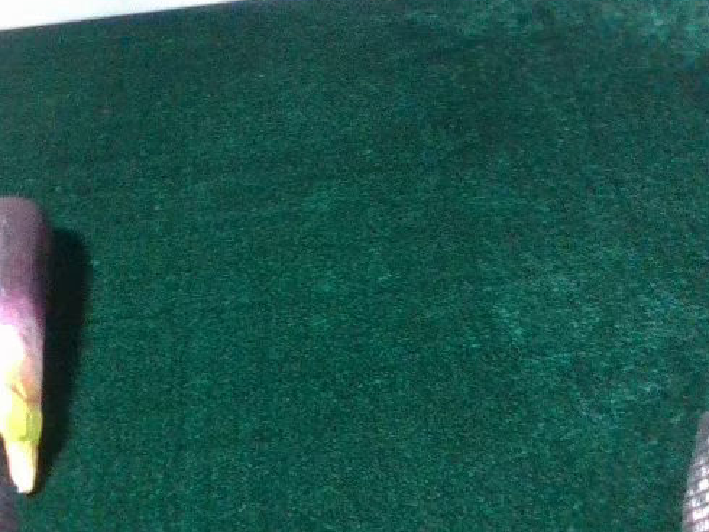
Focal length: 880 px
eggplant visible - yep
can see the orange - nope
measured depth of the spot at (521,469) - 0.408 m
